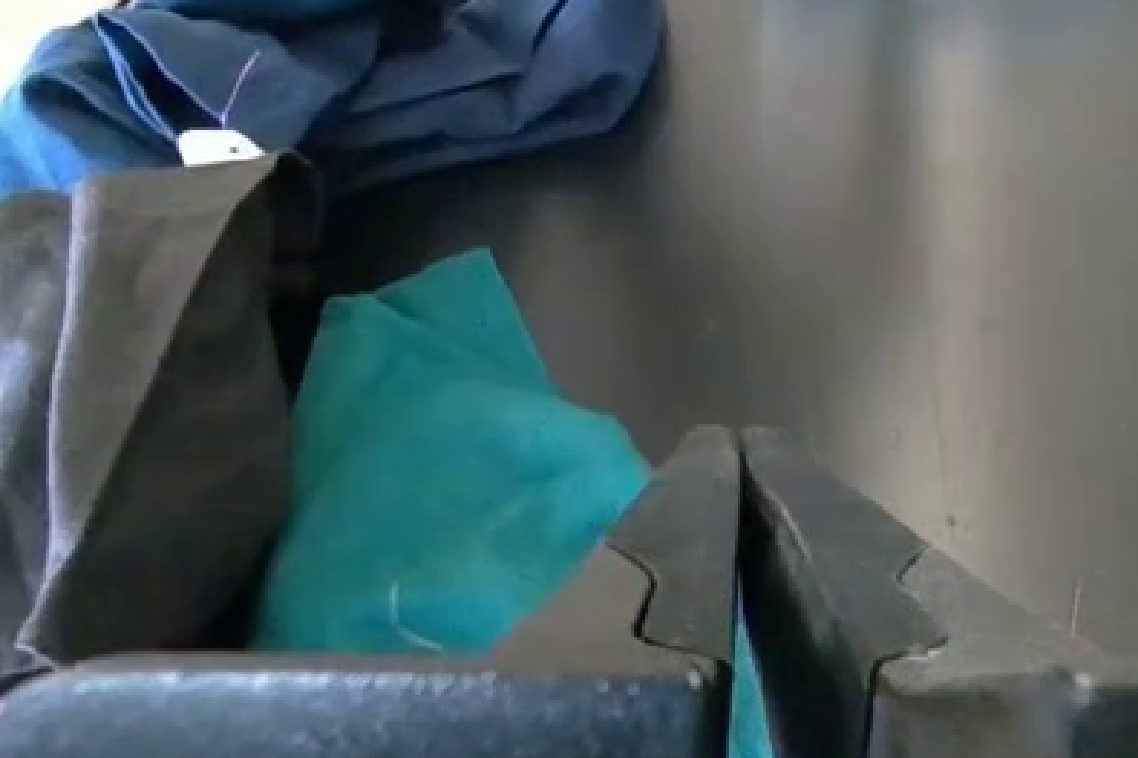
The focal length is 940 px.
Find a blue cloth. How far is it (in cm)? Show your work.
Location: (326, 41)
Endpoints: (33, 55), (660, 31)
Size in the image = √((660 − 33)² + (55 − 31)²) = 627 px
True size ≈ 21.6 cm
Depth = focal length × true size / size in the image = 940 × 21.6 / 627 = 32.4 cm
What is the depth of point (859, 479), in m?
0.258
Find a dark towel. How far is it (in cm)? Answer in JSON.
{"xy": [7, 427], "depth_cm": 22.4}
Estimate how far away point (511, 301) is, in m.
0.309
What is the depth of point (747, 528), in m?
0.087
